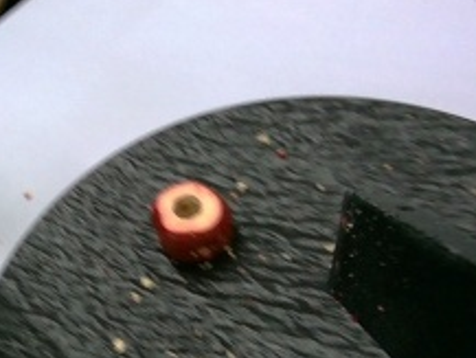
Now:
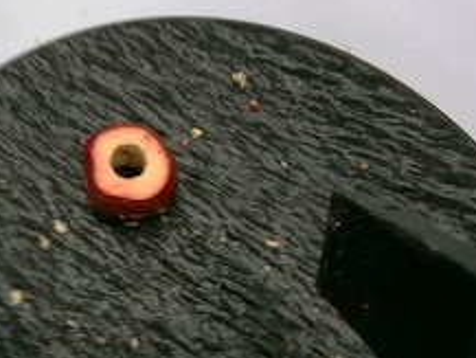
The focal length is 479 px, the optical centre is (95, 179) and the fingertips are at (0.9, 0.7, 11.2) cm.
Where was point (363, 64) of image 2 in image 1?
[356, 99]
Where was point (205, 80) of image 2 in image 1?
[237, 148]
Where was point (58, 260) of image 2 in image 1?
[148, 309]
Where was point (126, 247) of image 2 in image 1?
[204, 285]
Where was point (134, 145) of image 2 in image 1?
[189, 195]
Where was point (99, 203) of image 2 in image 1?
[172, 246]
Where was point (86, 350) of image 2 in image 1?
out of view
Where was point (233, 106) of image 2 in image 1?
[266, 159]
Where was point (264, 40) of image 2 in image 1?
[274, 108]
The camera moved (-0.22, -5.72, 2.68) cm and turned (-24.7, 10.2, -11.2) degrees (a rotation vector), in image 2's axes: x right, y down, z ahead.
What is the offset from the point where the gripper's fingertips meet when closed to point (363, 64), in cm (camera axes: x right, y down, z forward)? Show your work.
Same point in image 1: (356, 99)
Lens distortion: small
Without the rotation = (356, 99) rotated by (24.7, -10.2, 11.2) degrees = (316, -74)
Parallax in y = -74 - 64 = -138 px
Pixels from centre = -74 - 179 = -253 px
Depth = (focal length * move down - pixels from centre * move ahead) / parallax = (479 * (-5.72) - (-253) * 2.68) / (-138) = (-2739.88 - (-678.04)) / (-138) = -2061.84 / (-138) = 14.9 cm
Right of the camera = (x - centre x) * depth / focal length = (363 - 95) * 14.9 / 479 = 8.3 cm
Down from the camera = (y - centre y) * depth / focal length = (64 - 179) * 14.9 / 479 = -3.6 cm
From the fingertips = (right, down, depth) - fingertips = (8.3, -3.6, 14.9) - (0.9, 0.7, 11.2) = (7.4, -4.3, 3.7) cm
Would the fingertips close on that exact spot? no
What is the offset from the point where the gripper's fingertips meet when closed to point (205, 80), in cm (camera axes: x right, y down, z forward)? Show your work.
Same point in image 1: (237, 148)
Lens distortion: small
Without the rotation = (237, 148) rotated by (24.7, -10.2, 11.2) degrees = (183, -49)
Parallax in y = -49 - 80 = -129 px
Pixels from centre = -49 - 179 = -228 px
Depth = (focal length * move down - pixels from centre * move ahead) / parallax = (479 * (-5.72) - (-228) * 2.68) / (-129) = (-2739.88 - (-611.04)) / (-129) = -2128.84 / (-129) = 16.5 cm
Right of the camera = (x - centre x) * depth / focal length = (205 - 95) * 16.5 / 479 = 3.8 cm
Down from the camera = (y - centre y) * depth / focal length = (80 - 179) * 16.5 / 479 = -3.4 cm
From the fingertips = (right, down, depth) - fingertips = (3.8, -3.4, 16.5) - (0.9, 0.7, 11.2) = (2.9, -4.1, 5.3) cm
Would the fingertips close on that exact spot? no
